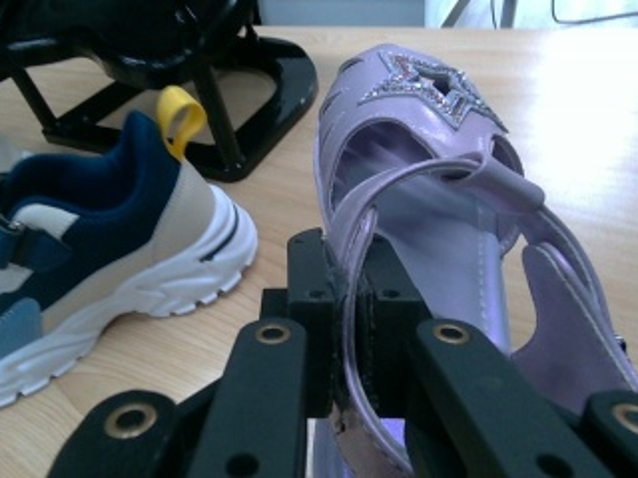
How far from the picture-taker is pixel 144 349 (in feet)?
0.799

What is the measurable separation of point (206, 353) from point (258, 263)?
0.067m

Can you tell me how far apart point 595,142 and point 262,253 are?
249mm

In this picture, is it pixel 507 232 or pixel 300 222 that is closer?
pixel 507 232

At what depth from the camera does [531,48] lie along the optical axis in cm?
42.9

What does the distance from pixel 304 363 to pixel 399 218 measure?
0.268 ft

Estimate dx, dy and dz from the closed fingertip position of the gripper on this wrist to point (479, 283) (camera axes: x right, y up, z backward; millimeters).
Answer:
(43, -7, -14)

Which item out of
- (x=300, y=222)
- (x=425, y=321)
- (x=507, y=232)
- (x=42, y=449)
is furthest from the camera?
(x=300, y=222)

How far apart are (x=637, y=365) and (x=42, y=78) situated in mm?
722

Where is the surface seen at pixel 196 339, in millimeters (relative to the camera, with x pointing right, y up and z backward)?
(-70, -57, -244)

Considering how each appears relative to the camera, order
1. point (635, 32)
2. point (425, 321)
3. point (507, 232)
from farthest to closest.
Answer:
point (635, 32)
point (507, 232)
point (425, 321)

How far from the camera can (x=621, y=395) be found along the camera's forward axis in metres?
0.060

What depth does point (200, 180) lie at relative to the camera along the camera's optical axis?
24.5 cm

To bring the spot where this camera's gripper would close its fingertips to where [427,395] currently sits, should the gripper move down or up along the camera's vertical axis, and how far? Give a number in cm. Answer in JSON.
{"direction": "down", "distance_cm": 1.9}

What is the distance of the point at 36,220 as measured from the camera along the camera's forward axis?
0.196 meters

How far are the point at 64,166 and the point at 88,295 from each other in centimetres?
7.6

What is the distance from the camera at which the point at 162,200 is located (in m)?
0.219

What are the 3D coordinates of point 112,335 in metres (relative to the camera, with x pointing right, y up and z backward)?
(-0.124, -0.058, -0.254)

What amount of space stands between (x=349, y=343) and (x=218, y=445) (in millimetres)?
40

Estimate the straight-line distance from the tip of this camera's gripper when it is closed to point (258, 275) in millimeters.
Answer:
165

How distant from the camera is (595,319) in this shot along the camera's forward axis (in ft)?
0.316

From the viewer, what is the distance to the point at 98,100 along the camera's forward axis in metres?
0.476

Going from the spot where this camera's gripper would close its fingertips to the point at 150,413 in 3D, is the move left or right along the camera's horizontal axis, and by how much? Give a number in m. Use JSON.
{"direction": "left", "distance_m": 0.025}

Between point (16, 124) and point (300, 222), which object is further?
point (16, 124)

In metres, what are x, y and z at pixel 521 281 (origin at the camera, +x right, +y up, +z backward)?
(0.111, -0.023, -0.243)

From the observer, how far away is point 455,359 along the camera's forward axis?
0.065m

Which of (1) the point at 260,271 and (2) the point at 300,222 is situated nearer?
(1) the point at 260,271
